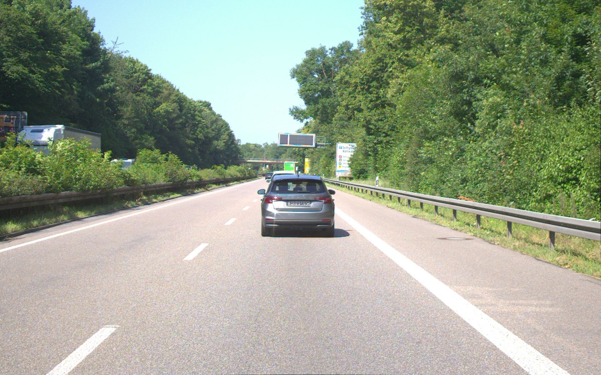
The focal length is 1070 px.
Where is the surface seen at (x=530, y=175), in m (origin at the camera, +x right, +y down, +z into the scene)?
(6.67, -0.23, 30.87)

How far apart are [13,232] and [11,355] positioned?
51.5 ft

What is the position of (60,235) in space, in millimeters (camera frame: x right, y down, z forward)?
(-5319, 1150, 23960)

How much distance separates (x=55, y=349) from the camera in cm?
900

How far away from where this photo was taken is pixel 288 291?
13462mm

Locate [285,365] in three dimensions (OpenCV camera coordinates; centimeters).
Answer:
(-10, 140, 831)

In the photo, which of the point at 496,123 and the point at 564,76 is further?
the point at 496,123

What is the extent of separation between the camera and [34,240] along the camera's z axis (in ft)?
72.7

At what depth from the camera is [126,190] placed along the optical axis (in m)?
43.4

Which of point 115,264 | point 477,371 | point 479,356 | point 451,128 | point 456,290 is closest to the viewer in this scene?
point 477,371

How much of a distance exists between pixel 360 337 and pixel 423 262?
8176mm

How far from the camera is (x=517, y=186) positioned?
33595mm

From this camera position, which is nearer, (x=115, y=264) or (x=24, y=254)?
(x=115, y=264)

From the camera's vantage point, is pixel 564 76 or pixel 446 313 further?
pixel 564 76

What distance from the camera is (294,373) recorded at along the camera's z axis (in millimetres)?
8007

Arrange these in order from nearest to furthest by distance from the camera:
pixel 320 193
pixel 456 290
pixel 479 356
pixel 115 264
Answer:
1. pixel 479 356
2. pixel 456 290
3. pixel 115 264
4. pixel 320 193

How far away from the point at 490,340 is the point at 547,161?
21311 mm

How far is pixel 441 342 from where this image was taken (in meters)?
9.51

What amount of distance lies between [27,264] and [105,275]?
2.23 meters

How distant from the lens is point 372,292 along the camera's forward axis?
13.4m

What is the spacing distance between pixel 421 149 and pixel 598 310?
4573 cm

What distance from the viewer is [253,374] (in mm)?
7984

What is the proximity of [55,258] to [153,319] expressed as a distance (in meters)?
7.65
